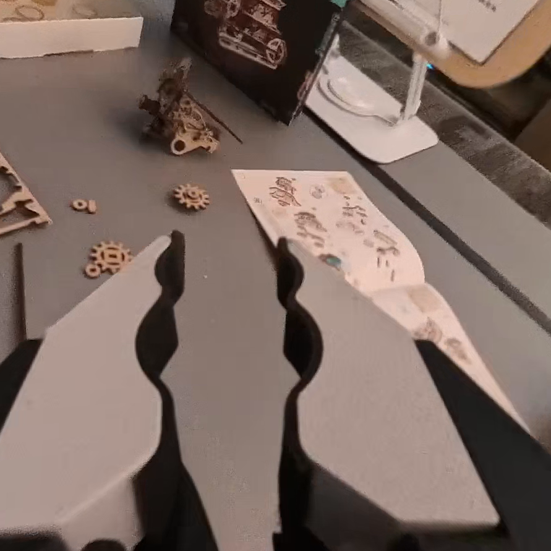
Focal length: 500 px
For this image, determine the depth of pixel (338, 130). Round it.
59cm
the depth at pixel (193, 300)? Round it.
35cm
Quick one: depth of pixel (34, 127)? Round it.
40cm
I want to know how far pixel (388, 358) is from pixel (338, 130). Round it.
53cm
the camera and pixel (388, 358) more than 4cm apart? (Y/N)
Y
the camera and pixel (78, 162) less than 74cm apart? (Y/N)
Y
